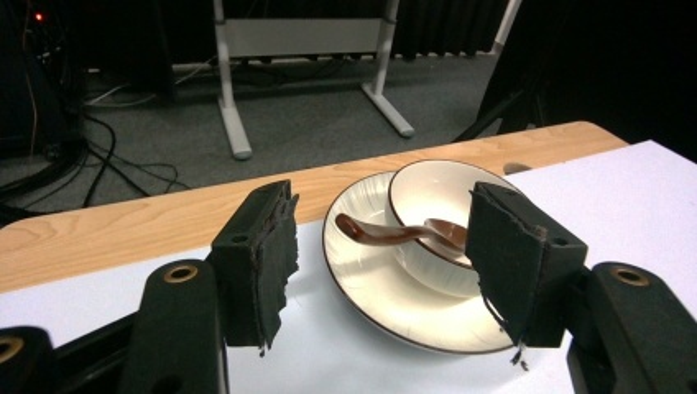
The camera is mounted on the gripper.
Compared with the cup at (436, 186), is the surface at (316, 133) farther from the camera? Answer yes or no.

yes

